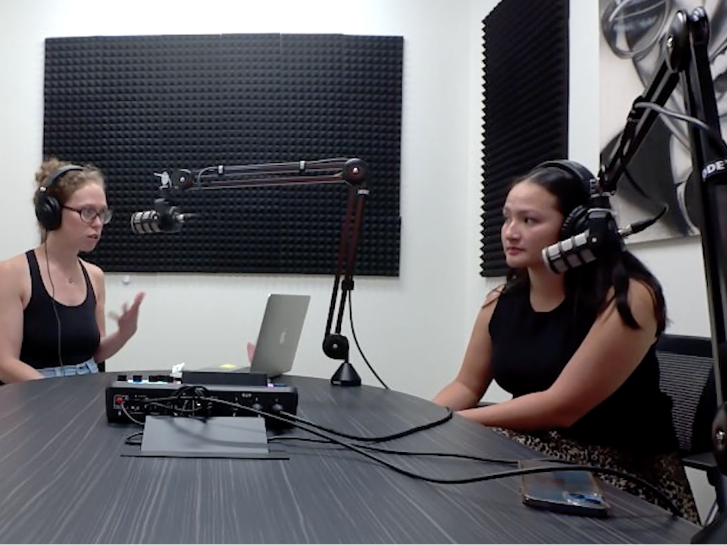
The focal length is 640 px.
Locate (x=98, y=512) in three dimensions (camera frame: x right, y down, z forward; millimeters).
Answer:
(-274, 248, 643)

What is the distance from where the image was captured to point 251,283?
324cm

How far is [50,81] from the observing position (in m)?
3.24

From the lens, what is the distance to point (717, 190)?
0.55m

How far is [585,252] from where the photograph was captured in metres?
0.84

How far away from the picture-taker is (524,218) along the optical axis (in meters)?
1.51

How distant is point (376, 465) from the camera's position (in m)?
0.87

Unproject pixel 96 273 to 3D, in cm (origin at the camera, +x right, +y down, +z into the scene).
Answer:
(-102, 0, 237)

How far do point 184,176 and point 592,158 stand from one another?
1510 millimetres

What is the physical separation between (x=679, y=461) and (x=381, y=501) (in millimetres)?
908

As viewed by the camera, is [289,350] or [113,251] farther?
[113,251]

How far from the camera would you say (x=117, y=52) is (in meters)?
3.25

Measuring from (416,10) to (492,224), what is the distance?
1.21 m

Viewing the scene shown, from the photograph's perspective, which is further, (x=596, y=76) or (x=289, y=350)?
(x=596, y=76)

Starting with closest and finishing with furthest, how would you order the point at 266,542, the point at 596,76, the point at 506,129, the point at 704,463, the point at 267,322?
1. the point at 266,542
2. the point at 704,463
3. the point at 267,322
4. the point at 596,76
5. the point at 506,129

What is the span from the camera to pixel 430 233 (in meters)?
3.32

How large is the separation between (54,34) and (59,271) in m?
1.84

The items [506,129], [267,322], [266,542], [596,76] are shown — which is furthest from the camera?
[506,129]

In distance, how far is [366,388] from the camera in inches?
66.3

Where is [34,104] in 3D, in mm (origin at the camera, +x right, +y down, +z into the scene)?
(-1732, -884, 3251)

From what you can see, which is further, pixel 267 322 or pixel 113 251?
pixel 113 251

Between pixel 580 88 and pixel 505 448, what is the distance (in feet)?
6.13

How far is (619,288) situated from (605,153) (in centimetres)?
106
